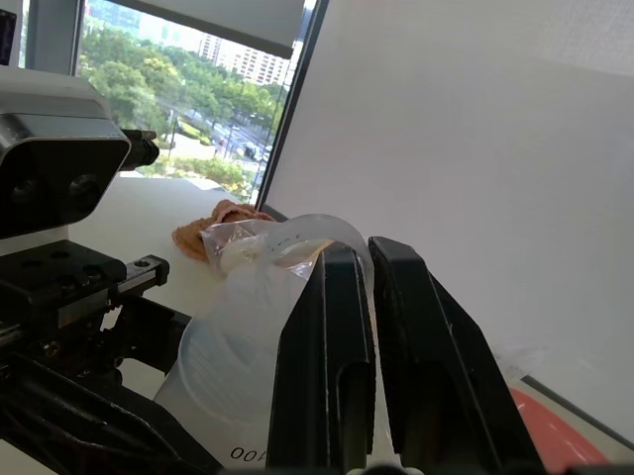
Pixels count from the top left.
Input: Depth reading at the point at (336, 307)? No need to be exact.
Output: 0.07 meters
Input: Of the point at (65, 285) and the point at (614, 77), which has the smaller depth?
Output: the point at (65, 285)
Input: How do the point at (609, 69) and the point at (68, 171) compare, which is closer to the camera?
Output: the point at (68, 171)
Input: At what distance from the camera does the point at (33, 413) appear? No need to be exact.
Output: 0.10 meters
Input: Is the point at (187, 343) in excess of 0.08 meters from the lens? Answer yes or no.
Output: yes
